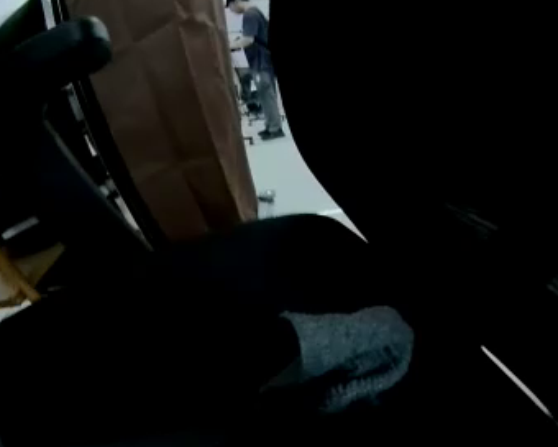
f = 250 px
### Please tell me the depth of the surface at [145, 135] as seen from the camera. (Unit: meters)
0.591 meters or so.

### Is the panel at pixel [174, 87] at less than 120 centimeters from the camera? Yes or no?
Yes

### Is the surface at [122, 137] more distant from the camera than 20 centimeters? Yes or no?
Yes

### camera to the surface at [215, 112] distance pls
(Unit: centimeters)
I'd say 59.7 centimeters.

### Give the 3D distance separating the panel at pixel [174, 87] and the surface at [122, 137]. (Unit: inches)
I get 6.6 inches.

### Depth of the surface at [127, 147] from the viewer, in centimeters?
Around 58.5 centimeters.

